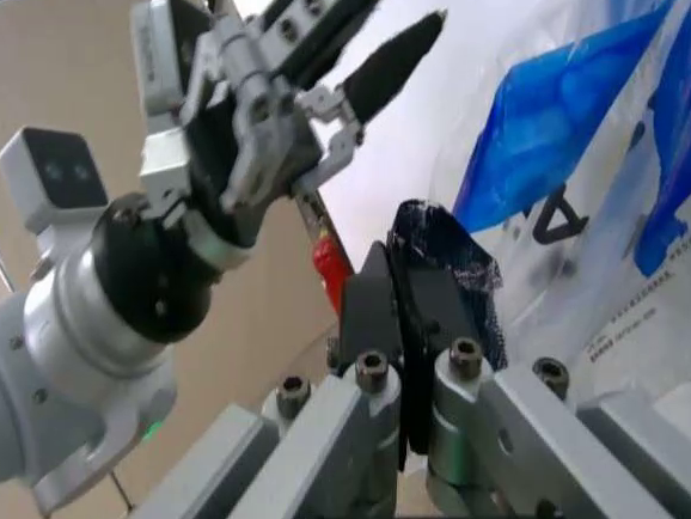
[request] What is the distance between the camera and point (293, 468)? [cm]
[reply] Its depth is about 6.3cm.
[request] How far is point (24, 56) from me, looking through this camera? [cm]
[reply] The depth is 184.2cm.
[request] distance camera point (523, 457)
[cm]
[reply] About 7.0cm from the camera.
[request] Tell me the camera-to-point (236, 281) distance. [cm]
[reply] It's roughly 212.0cm from the lens.
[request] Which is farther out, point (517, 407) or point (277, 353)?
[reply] Point (277, 353) lies farther out.
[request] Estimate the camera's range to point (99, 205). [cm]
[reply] 24.6cm from the camera.
